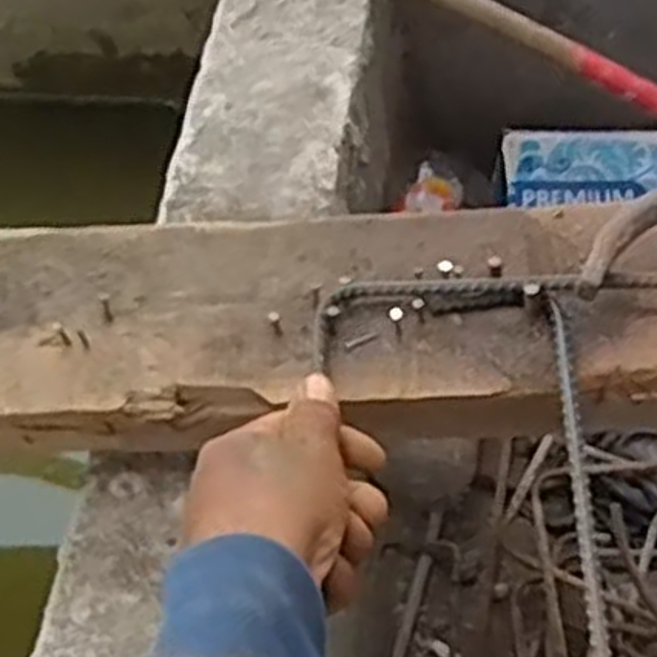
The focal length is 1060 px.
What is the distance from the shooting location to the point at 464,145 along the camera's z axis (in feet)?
2.981

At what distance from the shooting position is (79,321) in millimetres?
526

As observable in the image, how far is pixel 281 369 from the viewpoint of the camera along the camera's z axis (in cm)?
50.5

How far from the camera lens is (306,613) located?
368mm

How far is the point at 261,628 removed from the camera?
343mm

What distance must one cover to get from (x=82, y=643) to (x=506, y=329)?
9.75 inches

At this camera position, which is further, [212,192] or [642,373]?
[212,192]

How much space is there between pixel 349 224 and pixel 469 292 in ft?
0.269

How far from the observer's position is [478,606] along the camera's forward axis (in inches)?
30.77

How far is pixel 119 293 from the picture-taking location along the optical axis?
0.537m

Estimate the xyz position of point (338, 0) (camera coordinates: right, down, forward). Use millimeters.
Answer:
(7, -213, 688)

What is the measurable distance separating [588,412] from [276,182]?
0.238 m

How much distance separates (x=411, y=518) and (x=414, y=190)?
25.2 centimetres

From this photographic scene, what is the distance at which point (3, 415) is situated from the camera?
0.516 meters

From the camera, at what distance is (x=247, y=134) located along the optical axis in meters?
0.650

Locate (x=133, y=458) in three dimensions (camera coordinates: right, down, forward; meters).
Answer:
(-0.099, 0.067, 0.551)

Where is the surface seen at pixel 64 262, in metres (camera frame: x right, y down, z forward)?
(-0.133, -0.033, 0.548)

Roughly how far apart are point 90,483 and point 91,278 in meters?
0.104

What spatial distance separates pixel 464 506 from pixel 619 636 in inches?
6.14
